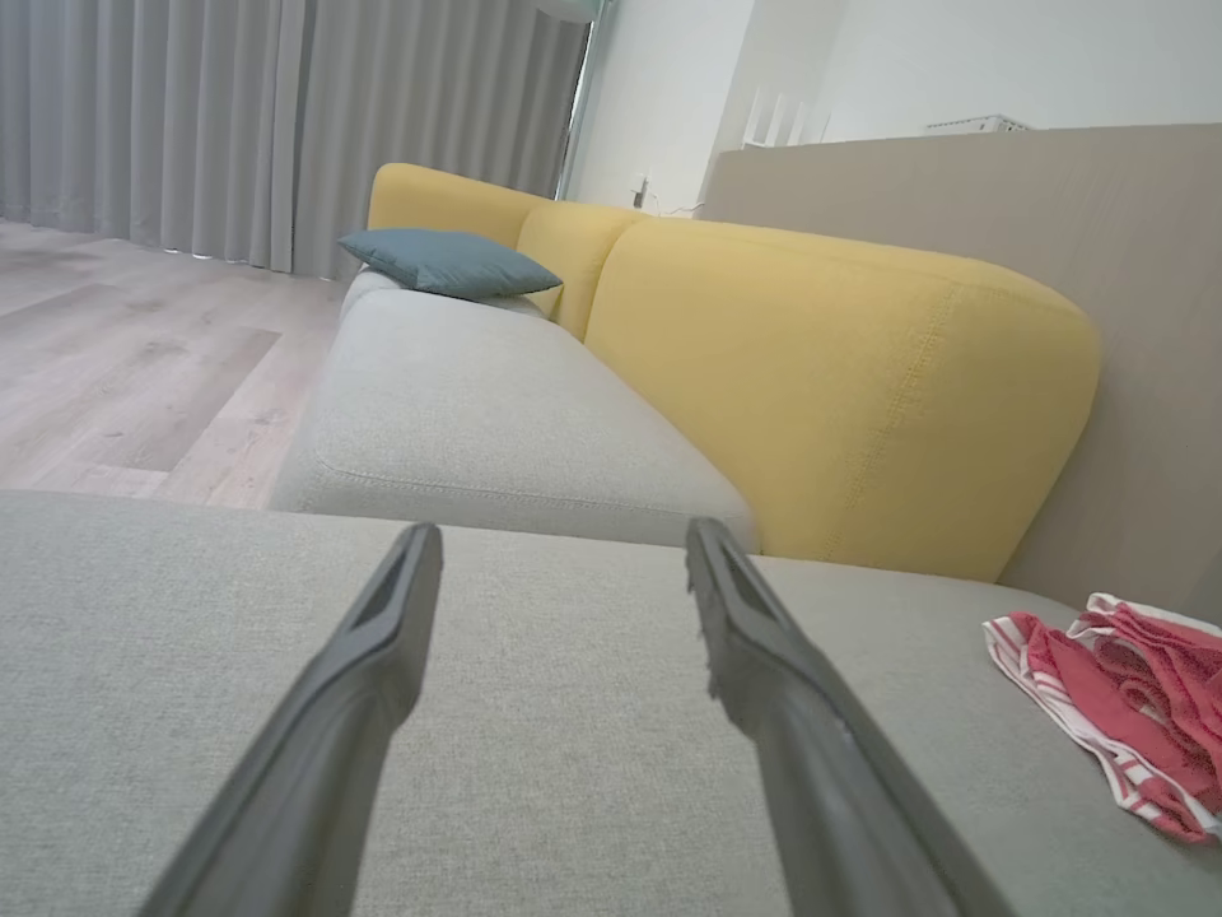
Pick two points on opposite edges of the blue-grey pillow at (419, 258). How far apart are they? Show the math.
True size ≈ 64.8 cm
Opposite edges: (342, 245), (561, 282)
Size in the image = sqrt((561 - 342)^2 + (282 - 245)^2) = 222 px
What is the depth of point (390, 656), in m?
0.08
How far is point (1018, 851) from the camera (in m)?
0.29
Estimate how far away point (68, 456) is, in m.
1.15
